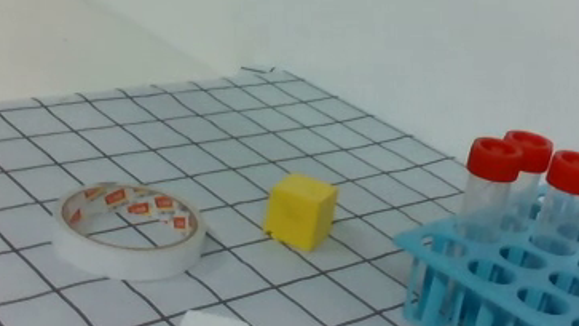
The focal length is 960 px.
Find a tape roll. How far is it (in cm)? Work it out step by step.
Pixel: (122, 262)
Edge pixels: (54, 227), (203, 238)
Apparent size = √((203 - 54)² + (238 - 227)²) = 149 px
Actual size ≈ 8.8 cm
Depth = focal length × actual size / apparent size = 960 × 8.8 / 149 = 56.7 cm
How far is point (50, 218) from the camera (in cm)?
59.9
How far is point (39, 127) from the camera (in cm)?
72.4
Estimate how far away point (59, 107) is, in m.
0.766
